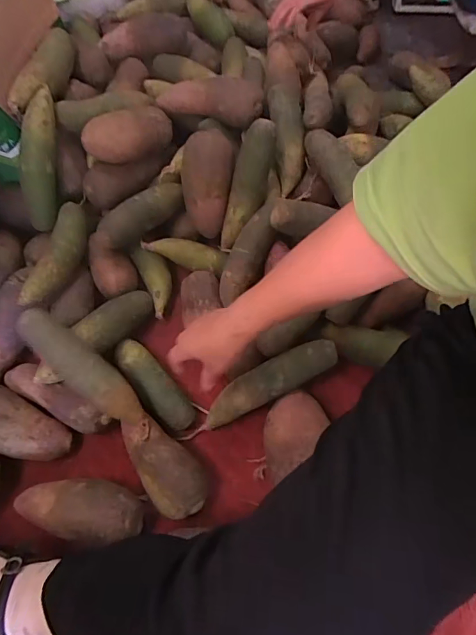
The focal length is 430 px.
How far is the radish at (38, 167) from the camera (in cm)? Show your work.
Opposite edges: (41, 86), (44, 232)
Real size ≈ 24.1 cm
Size in pixels = sqrt((44 - 41)^2 + (232 - 86)^2) = 146 px
Distance from the camera = focal length * real size / size in pixels = 430 * 24.1 / 146 = 71.0 cm
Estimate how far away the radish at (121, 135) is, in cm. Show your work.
Opposite edges: (82, 146), (172, 124)
Real size ≈ 15.4 cm
Size in pixels = sqrt((172 - 82)^2 + (146 - 124)^2) = 93 px
Distance from the camera = focal length * real size / size in pixels = 430 * 15.4 / 93 = 71.2 cm
